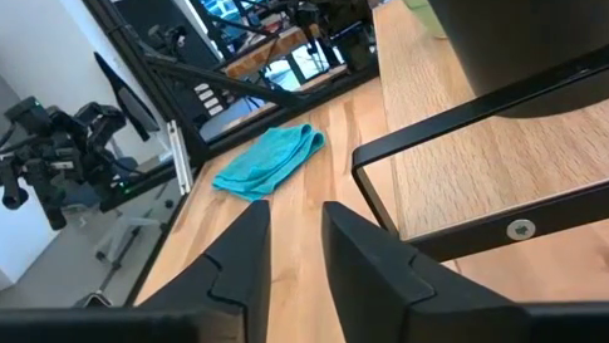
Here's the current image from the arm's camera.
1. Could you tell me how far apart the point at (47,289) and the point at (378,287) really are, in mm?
3693
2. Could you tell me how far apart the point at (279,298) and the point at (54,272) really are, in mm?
3604
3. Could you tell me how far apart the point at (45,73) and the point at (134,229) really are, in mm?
2033
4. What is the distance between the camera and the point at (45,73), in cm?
383.0
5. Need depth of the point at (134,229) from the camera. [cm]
313.9
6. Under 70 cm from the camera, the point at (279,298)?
Yes.
